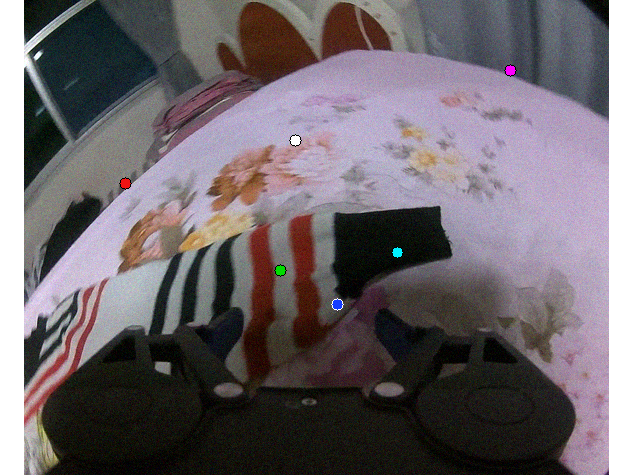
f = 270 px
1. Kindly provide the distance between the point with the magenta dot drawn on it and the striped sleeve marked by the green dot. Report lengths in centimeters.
Going straight from the point with the magenta dot drawn on it to the striped sleeve marked by the green dot covers 60.1 cm.
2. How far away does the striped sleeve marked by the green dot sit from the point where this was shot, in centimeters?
The distance between the lens and the striped sleeve marked by the green dot is 19.8 cm.
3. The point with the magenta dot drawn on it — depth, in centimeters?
Seen from the camera, the point with the magenta dot drawn on it lies at a depth of 35.3 cm.
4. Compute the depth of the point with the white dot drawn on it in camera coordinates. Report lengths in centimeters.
Judging by eye, the point with the white dot drawn on it is 32.8 cm from the camera.
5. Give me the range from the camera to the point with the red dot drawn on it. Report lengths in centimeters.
From the viewpoint of this photo, the point with the red dot drawn on it is 139.3 cm away.
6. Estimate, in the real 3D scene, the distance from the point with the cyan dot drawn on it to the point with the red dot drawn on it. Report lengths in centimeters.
The distance separating the point with the cyan dot drawn on it and the point with the red dot drawn on it is roughly 179.8 cm.
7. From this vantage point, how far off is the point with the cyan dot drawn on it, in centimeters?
From the viewpoint of this photo, the point with the cyan dot drawn on it is 17.3 cm away.
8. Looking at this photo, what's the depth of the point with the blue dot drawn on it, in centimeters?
The distance between the lens and the point with the blue dot drawn on it is 16.5 cm.
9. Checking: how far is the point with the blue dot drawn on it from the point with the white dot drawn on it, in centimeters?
A straight line from the point with the blue dot drawn on it to the point with the white dot drawn on it would be 24.1 cm long.
